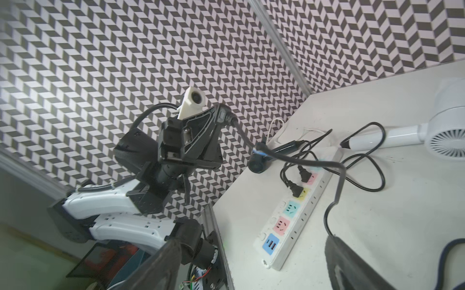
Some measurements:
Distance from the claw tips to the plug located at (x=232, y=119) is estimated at 16.7 centimetres.
